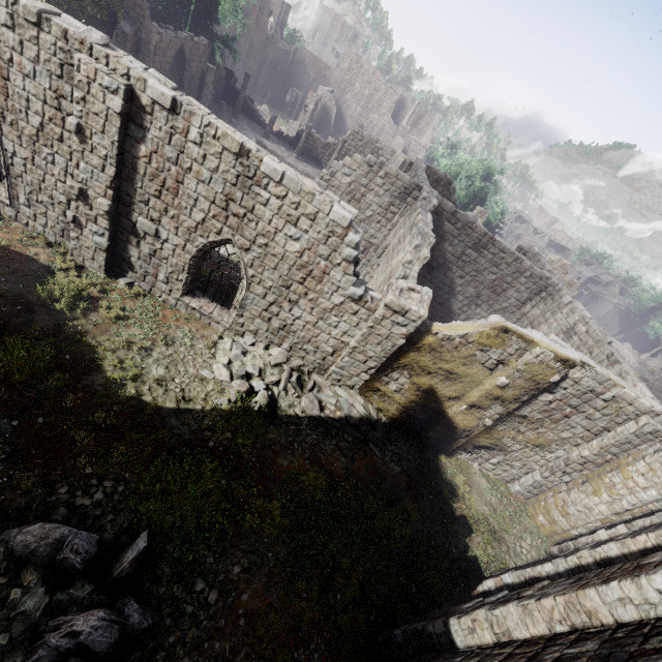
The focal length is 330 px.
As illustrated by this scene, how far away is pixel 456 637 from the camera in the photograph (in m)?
6.00

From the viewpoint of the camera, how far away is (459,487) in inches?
508

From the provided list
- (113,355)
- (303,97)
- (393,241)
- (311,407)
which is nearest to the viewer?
(113,355)

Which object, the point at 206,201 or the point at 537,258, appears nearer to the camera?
the point at 206,201

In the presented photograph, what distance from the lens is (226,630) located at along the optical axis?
6.66m

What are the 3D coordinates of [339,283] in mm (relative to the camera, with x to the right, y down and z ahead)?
(279, -1492, 10492)

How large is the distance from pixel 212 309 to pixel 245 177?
5082mm

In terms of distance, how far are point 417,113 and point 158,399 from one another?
75.3m

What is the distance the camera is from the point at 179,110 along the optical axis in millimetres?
8578

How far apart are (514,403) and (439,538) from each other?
5161mm

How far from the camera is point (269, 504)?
8633 mm

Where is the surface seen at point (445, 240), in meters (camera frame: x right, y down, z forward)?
(6.42, -5.08, 18.58)

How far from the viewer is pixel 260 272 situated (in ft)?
35.7

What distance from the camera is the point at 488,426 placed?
42.2ft

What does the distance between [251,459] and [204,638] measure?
152 inches

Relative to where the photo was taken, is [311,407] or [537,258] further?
[537,258]

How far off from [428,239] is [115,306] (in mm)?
11682

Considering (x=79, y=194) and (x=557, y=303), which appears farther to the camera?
(x=557, y=303)

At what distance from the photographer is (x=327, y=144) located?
34.6 meters

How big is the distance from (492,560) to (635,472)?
5.77 m

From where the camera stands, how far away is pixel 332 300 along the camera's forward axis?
1089 cm

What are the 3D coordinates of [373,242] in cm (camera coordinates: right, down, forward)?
(250, -514, 1925)

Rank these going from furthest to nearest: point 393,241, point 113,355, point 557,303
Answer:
point 557,303 → point 393,241 → point 113,355
